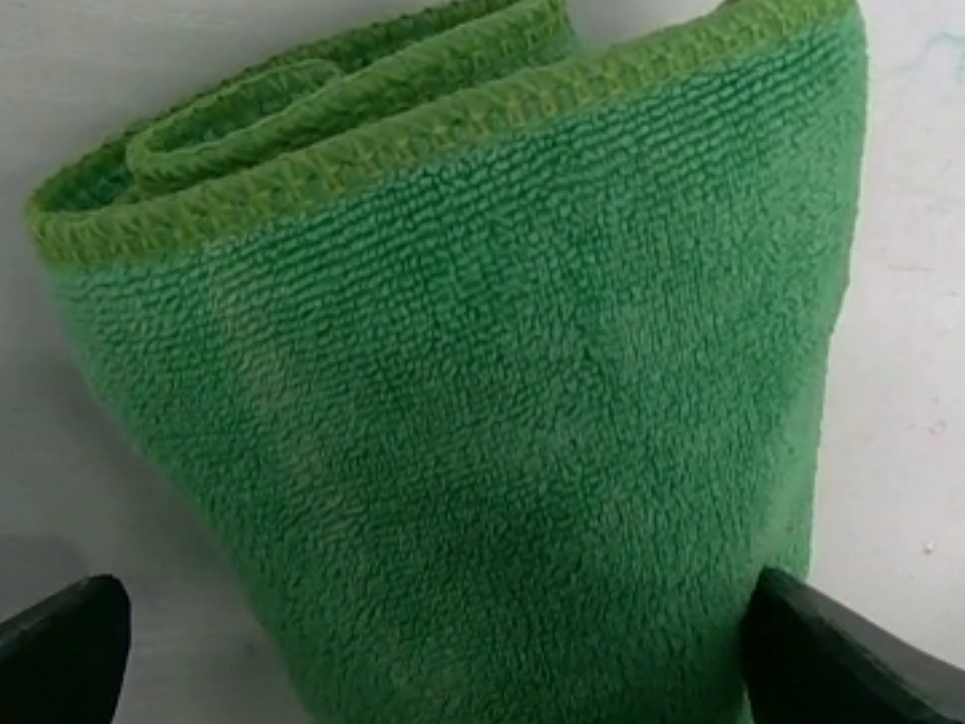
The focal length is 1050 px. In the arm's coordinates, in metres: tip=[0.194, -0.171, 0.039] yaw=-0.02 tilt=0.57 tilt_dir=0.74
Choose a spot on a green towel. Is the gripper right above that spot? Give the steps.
Green towel: at (459, 296)
Going straight down, the gripper lands at: (434, 586)
Gap right in the image: about -0.008 m (as if seen from straight overhead; perspective puts the point's pixel right of the landing spot)
Gap up in the image: about 0.054 m
Image right, in the arm's axes = (cos(yaw), sin(yaw)) = (cos(-0.02), sin(-0.02)) = (1.000, -0.020)
Image up, in the arm's axes = (-sin(yaw), cos(yaw)) = (0.020, 1.000)
Move = gap right * image right + gap up * image up = -0.008 * (1.000, -0.020) + 0.054 * (0.020, 1.000) = (-0.007, 0.054) m
New position = tip + move = (0.194, -0.171) + (-0.007, 0.054) = (0.187, -0.117) m
Distance to move = sqrt((-0.007)^2 + 0.054^2) = 0.054 m
Lined up (within 0.02 m)? 0.054 >= 0.02, so no
